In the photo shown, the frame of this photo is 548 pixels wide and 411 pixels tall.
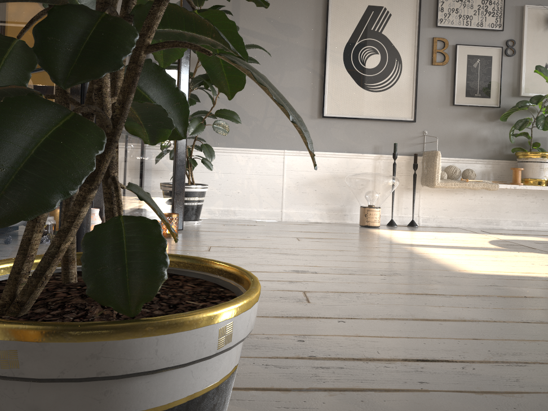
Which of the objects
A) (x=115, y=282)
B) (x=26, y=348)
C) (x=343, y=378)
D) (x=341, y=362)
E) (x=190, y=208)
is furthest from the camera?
(x=190, y=208)

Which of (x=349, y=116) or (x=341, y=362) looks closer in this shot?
(x=341, y=362)

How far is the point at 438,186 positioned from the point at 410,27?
54.6 inches

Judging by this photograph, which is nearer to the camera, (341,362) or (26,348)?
(26,348)

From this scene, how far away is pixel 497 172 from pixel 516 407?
12.3ft

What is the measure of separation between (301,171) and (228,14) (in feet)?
4.77

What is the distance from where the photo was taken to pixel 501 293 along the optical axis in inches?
74.7

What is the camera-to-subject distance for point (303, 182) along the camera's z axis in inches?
167

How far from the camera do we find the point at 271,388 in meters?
1.00

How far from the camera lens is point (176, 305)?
0.57 metres

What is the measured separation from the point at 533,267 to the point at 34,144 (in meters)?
2.60

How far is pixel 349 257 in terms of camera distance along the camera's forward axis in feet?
8.40

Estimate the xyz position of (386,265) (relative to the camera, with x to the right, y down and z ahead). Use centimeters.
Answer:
(53, 28, 239)

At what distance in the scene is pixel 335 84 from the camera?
164 inches

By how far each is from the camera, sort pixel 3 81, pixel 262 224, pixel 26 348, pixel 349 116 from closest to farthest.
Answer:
1. pixel 26 348
2. pixel 3 81
3. pixel 262 224
4. pixel 349 116

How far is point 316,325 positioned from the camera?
1.42 meters

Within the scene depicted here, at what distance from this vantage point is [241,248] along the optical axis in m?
2.70

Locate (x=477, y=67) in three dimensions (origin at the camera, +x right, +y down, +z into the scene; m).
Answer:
(1.75, -1.19, 4.25)

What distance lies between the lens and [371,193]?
12.7 feet

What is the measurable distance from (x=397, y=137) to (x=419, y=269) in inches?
85.2

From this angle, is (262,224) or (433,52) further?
(433,52)

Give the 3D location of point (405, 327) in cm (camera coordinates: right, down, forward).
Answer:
(37, 34, 143)

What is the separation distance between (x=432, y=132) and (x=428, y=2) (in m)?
1.12
